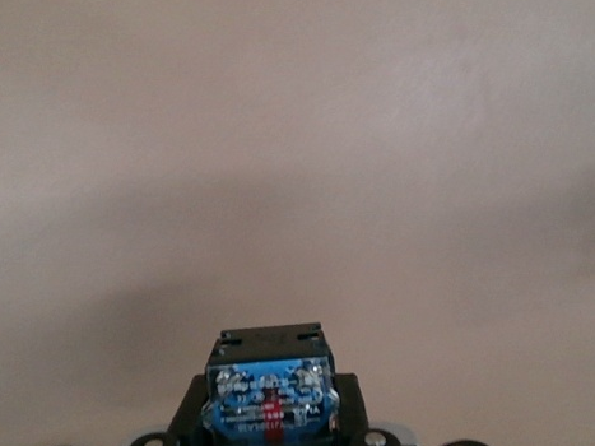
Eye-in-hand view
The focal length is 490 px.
For this image, determine the depth of pixel <162, 265>. Roughly is fine. Answer: Approx. 34 centimetres.
What's the distance to pixel <412, 98> from the camera position? Roughly is fine. Answer: Approx. 33 centimetres.
Can you tell how far pixel <435, 422> is from the camera? Roughly is fine. Answer: Approx. 36 centimetres.
